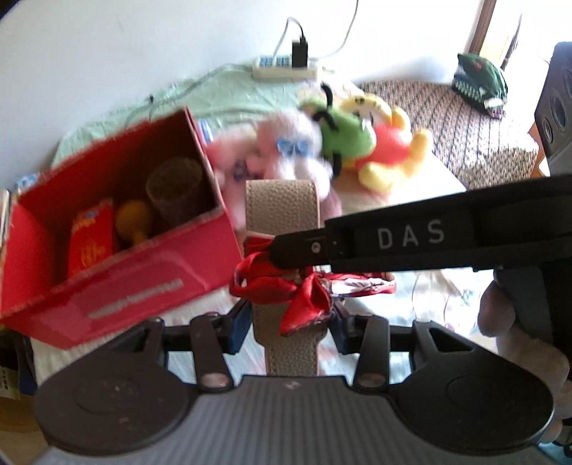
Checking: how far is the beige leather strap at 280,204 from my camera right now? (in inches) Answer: 5.8
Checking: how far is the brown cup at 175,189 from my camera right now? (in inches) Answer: 14.5
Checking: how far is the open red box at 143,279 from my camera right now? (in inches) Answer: 8.3
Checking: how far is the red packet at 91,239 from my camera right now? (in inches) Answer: 11.0
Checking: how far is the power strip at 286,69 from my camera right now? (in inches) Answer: 21.3
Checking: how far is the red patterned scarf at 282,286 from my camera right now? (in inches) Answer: 5.0
